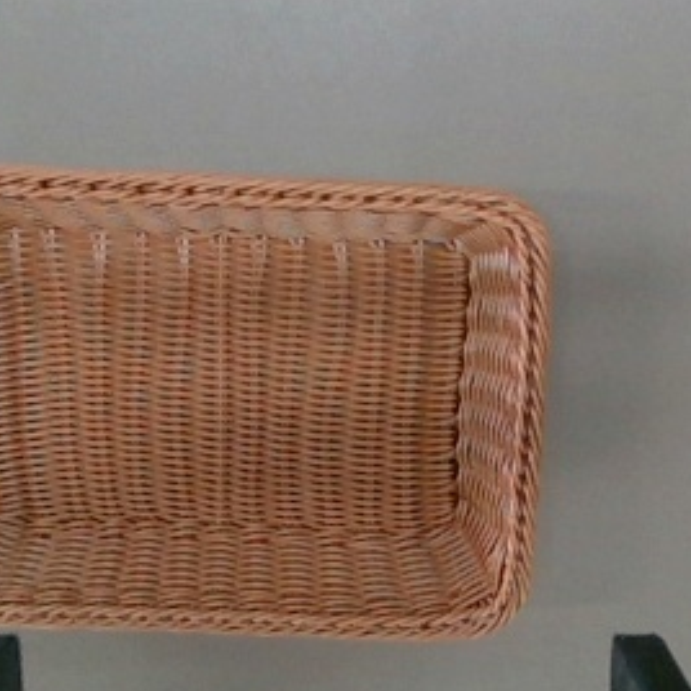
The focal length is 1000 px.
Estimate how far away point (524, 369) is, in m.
0.504
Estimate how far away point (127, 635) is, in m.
0.595
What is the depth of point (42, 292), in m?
0.549
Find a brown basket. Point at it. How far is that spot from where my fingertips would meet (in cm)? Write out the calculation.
Where the fingertips would meet: pixel (319, 657), depth ≈ 16.4 cm
Brown basket: pixel (171, 398), depth ≈ 56.3 cm
Forward = object depth − fingertip depth = 56.3 − 16.4 = 39.9 cm
Right of the fingertips ≈ -10.8 cm
Down from the fingertips ≈ 0.5 cm
Distance = √(forward² + right² + down²) = √(39.9² + (-10.8)² + 0.5²) = 41.3 cm
